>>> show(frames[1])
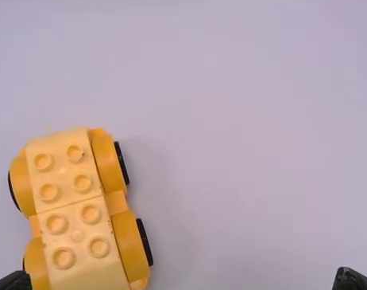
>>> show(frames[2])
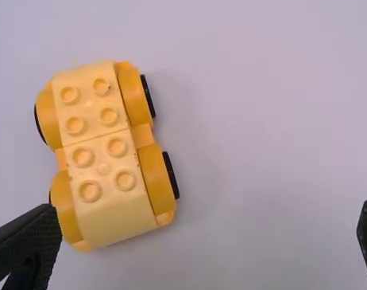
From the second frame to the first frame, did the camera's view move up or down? up
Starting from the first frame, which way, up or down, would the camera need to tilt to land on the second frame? down
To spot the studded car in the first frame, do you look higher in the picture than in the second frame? no
